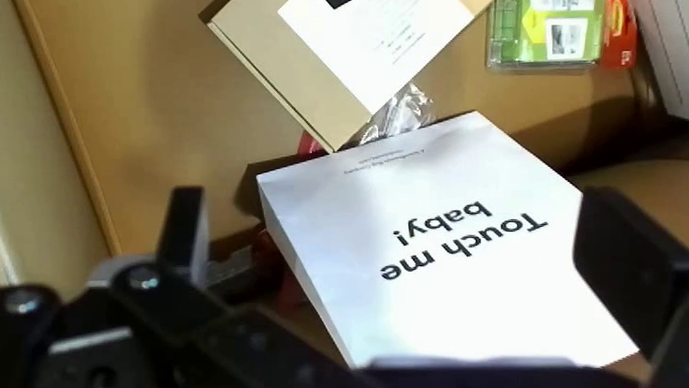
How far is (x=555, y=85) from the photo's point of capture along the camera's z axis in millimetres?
707

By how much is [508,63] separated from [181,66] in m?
0.316

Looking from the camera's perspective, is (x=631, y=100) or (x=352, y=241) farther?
(x=631, y=100)

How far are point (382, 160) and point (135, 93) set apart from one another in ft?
0.785

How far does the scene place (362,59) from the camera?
2.016 feet

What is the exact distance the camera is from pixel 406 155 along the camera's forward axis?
64.4 centimetres

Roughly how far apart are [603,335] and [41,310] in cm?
41.7

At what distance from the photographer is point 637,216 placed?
0.149 m

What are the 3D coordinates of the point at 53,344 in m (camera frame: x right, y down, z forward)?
(-0.044, 0.023, 0.102)

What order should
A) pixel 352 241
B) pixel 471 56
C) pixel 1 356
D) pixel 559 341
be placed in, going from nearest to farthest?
pixel 1 356, pixel 559 341, pixel 352 241, pixel 471 56

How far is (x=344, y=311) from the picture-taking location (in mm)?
502

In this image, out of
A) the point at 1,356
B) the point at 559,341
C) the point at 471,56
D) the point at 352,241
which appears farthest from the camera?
the point at 471,56

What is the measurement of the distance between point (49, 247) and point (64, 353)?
370mm

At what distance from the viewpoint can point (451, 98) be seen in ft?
2.250

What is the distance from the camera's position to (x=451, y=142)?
2.159 feet

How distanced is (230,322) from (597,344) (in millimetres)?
403

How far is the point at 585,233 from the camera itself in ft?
0.546

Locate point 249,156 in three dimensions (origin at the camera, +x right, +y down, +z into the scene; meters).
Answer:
(-0.090, -0.035, 0.641)

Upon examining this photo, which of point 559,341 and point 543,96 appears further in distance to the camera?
point 543,96

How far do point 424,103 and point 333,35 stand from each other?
124 mm

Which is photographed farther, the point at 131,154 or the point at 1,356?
the point at 131,154

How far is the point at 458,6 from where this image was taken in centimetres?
62.7

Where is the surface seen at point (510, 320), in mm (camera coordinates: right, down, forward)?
(109, 84, 480)
